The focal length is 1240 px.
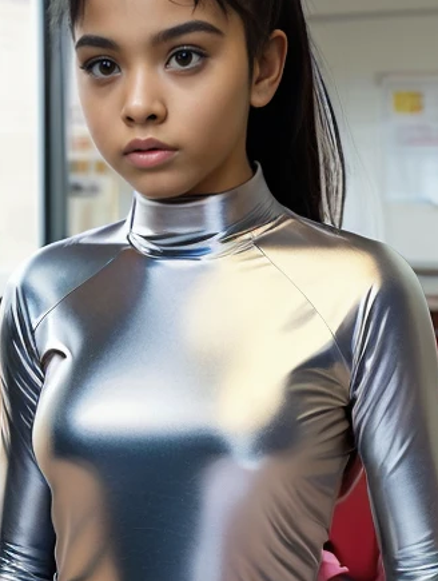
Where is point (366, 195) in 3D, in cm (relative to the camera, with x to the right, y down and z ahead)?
(74, -47, 622)

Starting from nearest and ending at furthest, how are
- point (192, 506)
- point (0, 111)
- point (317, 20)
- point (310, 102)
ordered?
point (192, 506) < point (310, 102) < point (0, 111) < point (317, 20)

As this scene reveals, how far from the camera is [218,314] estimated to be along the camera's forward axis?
3.31 feet

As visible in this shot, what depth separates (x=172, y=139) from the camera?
980 millimetres

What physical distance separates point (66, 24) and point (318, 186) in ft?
0.92

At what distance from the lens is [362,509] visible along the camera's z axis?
201 centimetres

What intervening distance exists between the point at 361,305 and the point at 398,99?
5.61 m

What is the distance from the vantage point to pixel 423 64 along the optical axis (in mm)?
6337

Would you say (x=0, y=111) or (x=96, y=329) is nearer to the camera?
(x=96, y=329)

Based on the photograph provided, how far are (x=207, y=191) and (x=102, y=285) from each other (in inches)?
4.8

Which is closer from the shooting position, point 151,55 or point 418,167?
point 151,55

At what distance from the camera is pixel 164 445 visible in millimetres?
968

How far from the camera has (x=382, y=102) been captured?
21.2ft

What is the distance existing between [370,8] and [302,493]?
18.3ft

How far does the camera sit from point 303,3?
1146mm

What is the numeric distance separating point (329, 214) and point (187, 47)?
0.28 meters

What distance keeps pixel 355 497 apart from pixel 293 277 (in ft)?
3.53

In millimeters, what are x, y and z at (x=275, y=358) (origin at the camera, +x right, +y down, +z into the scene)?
(44, 53, 975)

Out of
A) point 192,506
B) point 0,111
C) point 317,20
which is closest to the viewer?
point 192,506

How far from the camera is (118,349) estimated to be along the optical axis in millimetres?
1017

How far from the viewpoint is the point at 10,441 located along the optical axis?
1082 mm

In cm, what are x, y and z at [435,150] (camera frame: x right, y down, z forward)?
(112, -73, 644)
